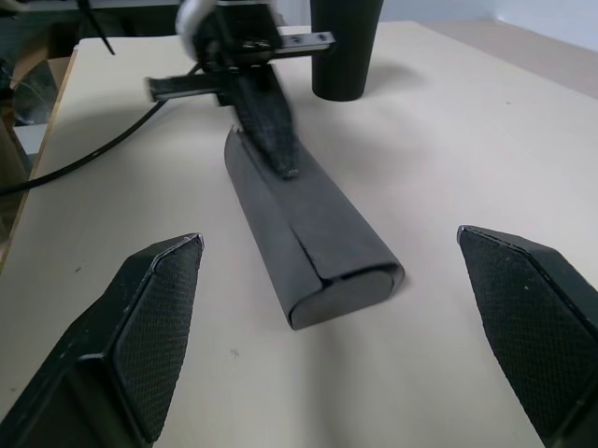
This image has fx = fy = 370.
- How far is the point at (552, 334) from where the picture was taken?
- That's 6.5 cm.
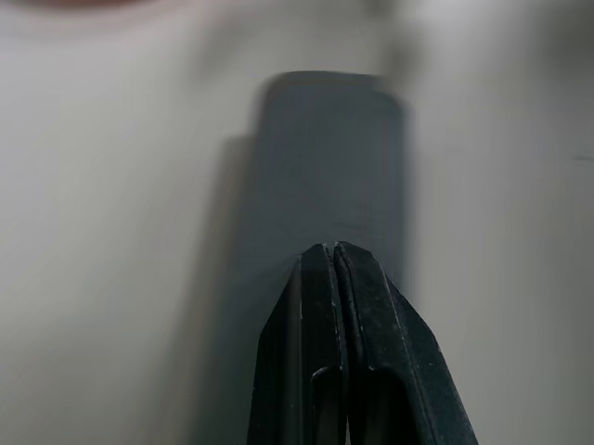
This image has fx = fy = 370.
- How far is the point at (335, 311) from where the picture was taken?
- That's 6.6 cm.
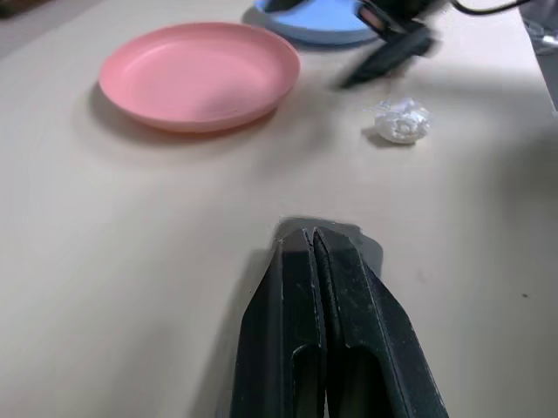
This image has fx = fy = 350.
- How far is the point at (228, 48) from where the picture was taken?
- That's 37.8 cm.
